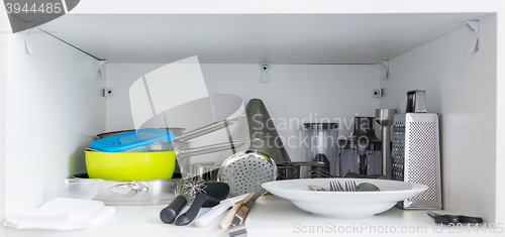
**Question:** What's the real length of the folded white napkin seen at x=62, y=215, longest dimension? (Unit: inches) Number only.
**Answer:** 7.1

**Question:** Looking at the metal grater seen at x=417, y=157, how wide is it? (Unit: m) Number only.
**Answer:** 0.088

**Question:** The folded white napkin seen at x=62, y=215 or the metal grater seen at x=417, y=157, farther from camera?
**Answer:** metal grater

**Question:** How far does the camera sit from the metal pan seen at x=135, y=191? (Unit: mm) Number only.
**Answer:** 965

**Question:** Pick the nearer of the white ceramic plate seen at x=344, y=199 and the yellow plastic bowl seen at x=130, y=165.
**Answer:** white ceramic plate

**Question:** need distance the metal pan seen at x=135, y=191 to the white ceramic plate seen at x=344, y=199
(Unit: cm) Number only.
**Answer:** 40.2

